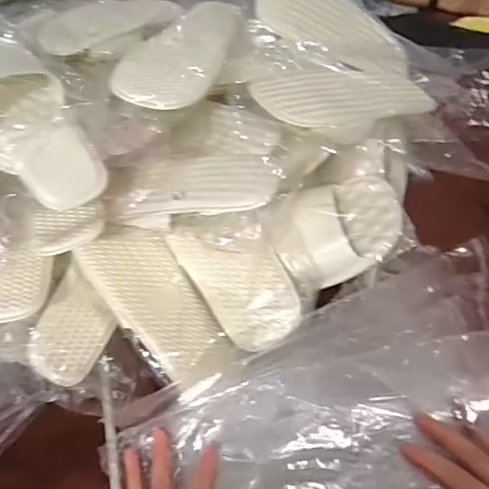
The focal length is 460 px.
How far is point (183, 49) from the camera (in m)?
0.536
